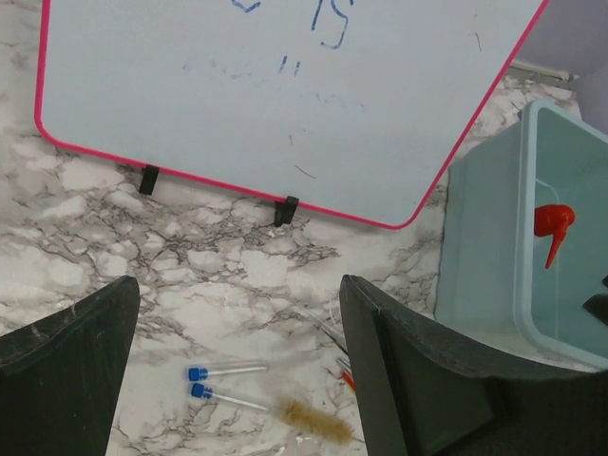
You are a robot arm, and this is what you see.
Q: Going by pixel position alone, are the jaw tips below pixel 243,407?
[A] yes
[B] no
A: B
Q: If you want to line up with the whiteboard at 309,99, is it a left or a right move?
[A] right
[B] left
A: A
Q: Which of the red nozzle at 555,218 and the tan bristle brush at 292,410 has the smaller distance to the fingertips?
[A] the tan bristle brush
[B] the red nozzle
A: A
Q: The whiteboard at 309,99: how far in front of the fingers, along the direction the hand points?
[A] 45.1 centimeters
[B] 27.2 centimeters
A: B
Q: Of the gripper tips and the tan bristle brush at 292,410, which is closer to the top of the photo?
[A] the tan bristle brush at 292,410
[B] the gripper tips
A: B
